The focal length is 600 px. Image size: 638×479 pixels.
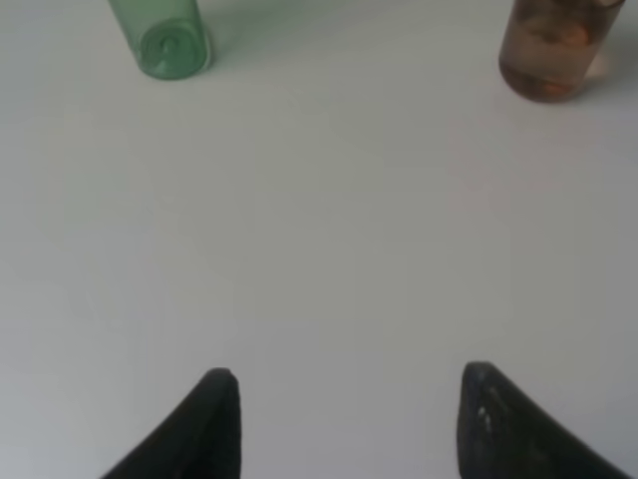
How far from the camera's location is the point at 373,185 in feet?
1.335

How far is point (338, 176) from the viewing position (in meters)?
0.410

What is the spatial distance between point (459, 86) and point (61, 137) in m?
0.287

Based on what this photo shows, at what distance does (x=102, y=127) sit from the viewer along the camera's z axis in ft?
1.410

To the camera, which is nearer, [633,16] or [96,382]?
[96,382]

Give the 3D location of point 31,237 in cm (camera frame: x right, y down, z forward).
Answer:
(-18.0, 0.1, 38.5)

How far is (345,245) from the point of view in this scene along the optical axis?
0.384m

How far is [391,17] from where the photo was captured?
19.15 inches

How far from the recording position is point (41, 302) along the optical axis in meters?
0.363

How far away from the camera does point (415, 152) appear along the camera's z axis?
421 mm

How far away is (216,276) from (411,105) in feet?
0.623

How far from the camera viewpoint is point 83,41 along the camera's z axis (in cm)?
47.3

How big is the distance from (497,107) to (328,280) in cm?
18.6

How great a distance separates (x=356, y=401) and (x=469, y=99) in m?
0.238

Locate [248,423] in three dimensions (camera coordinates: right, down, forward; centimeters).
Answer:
(-3.7, 10.1, 32.9)

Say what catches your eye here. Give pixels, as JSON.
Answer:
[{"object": "cup", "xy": [553, 50]}]
